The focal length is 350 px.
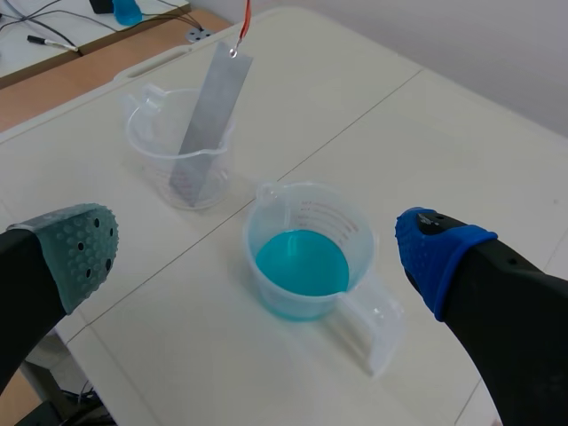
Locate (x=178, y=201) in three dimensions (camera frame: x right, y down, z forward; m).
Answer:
(-0.106, -0.010, 0.336)

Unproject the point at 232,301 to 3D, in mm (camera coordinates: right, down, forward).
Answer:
(-49, 78, 300)

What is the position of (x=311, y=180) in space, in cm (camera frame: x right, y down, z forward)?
(2.5, -3.3, 37.9)

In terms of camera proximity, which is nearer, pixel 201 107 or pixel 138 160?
pixel 201 107

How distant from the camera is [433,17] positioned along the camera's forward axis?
59.0cm

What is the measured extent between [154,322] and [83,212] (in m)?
0.22

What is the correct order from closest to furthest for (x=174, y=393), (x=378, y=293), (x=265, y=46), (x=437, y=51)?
(x=378, y=293) → (x=174, y=393) → (x=265, y=46) → (x=437, y=51)

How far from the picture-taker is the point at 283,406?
256 mm

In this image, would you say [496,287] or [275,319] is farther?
[275,319]

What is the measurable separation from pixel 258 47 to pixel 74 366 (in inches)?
18.09

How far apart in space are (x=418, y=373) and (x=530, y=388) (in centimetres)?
23.4

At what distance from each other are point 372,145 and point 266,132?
0.416 ft

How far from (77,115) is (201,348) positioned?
323mm

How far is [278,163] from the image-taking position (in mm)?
391

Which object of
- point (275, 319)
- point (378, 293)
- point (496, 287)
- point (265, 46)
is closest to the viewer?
point (496, 287)

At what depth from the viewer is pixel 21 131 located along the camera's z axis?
0.39 meters

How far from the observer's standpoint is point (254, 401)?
10.13 inches

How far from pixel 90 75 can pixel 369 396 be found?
0.89 metres

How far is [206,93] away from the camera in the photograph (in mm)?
319

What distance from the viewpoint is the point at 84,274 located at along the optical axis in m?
0.10

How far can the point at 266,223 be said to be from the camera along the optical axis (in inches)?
10.88

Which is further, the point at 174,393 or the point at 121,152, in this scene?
the point at 121,152

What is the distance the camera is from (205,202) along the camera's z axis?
1.124 feet
